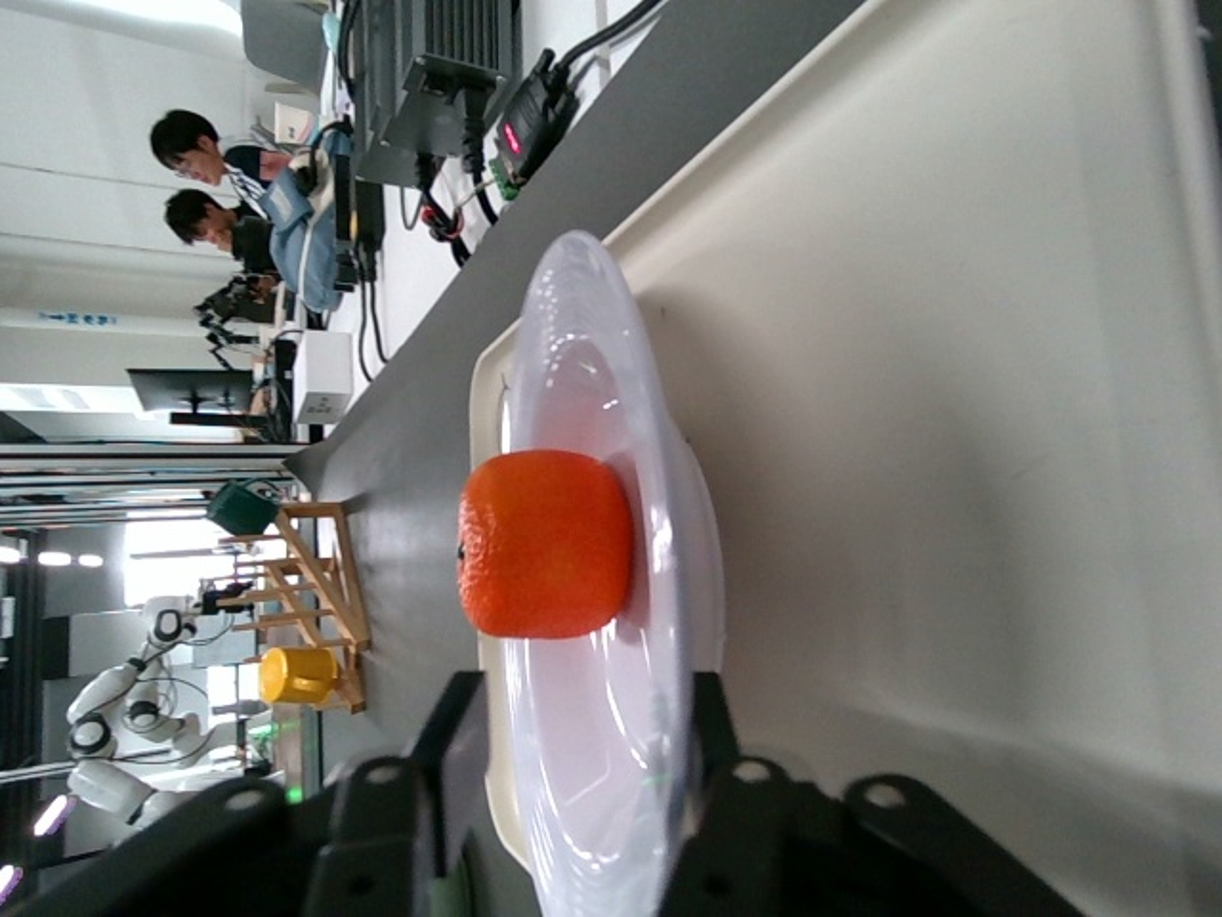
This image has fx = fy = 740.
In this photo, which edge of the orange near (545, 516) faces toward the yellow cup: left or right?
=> left
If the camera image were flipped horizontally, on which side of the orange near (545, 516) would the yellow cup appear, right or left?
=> right
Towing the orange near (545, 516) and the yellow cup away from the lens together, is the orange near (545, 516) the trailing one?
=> yes
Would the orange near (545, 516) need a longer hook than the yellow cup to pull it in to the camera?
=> no
